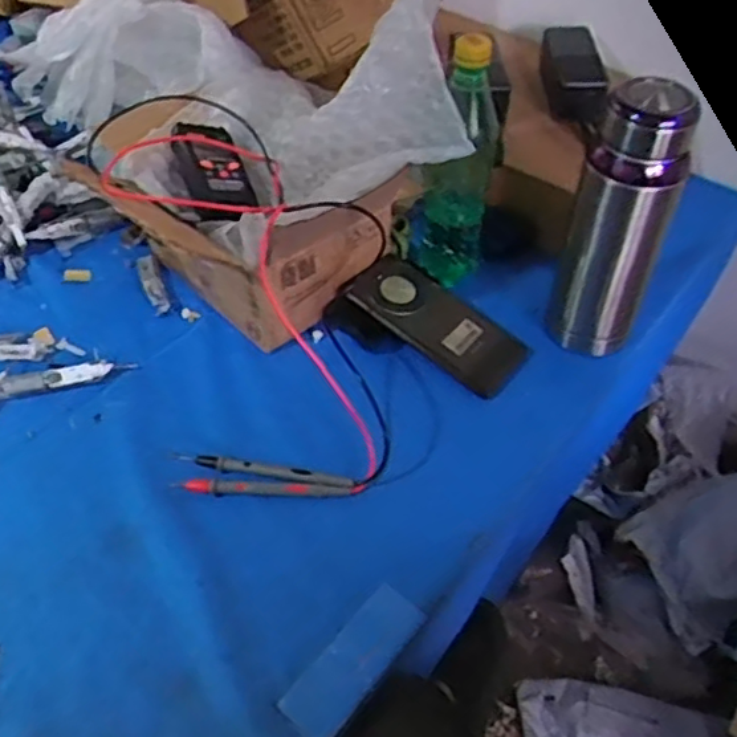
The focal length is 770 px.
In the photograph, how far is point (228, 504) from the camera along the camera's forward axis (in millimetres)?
589

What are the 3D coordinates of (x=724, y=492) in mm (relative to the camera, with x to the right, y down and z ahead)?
(492, 171, 1067)

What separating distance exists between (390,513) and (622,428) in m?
0.549

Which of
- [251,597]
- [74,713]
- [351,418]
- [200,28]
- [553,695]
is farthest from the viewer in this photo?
[553,695]

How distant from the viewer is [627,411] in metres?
1.005

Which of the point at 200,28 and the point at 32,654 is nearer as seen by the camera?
the point at 32,654

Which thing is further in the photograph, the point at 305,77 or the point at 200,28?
the point at 305,77

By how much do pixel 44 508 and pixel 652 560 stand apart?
2.777 ft

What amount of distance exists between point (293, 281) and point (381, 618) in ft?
0.947

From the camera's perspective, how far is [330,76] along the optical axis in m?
0.833

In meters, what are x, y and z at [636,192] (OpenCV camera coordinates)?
(0.208, -0.136, 0.597)

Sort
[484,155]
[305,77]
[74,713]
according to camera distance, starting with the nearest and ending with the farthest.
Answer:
1. [74,713]
2. [484,155]
3. [305,77]

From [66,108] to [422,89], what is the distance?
442 millimetres

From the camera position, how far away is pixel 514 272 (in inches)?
27.81

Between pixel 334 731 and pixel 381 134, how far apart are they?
1.511 ft

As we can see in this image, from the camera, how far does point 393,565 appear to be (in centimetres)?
56.6

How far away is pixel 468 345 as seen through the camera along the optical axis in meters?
0.691

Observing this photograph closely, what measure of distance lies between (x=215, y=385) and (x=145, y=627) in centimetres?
21.7

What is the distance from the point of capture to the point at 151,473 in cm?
61.2

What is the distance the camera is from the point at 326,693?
1.663ft

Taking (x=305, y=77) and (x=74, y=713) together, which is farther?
(x=305, y=77)

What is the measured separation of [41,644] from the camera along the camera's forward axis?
1.712 ft

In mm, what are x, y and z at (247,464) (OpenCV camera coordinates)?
(-96, 76, 612)
